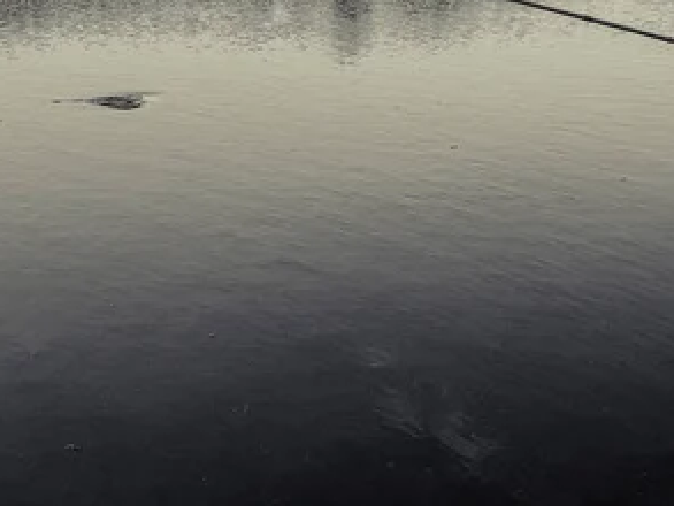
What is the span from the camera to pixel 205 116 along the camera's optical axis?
845 cm

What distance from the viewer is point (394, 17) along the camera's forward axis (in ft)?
42.3

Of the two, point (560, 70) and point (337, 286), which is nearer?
point (337, 286)

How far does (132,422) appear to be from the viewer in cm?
430

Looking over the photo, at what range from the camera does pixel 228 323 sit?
16.6ft

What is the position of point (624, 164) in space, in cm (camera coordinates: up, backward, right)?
(66, -752, 213)

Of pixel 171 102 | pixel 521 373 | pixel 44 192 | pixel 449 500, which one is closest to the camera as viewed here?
pixel 449 500

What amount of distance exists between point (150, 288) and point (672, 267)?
3005mm

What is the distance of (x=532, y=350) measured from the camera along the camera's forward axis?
4.96m

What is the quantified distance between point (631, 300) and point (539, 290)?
0.48 metres

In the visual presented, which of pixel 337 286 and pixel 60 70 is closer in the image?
pixel 337 286

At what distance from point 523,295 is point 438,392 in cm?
112

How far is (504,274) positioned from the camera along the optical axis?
5.72 m

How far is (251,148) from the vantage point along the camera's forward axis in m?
7.67

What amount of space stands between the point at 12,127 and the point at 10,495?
15.7 feet

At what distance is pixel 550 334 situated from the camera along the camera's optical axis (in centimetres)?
510

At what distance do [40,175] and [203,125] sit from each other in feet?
5.55

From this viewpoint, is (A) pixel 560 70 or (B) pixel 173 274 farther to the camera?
(A) pixel 560 70

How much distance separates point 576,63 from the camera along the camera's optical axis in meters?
10.5

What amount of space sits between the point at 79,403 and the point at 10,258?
1607 mm

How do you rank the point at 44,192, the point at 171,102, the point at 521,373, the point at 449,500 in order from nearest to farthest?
the point at 449,500
the point at 521,373
the point at 44,192
the point at 171,102

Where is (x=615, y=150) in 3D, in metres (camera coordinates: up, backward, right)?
(0.80, -7.81, 2.15)

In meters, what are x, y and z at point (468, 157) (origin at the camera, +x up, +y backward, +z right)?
(0.73, -7.58, 0.99)
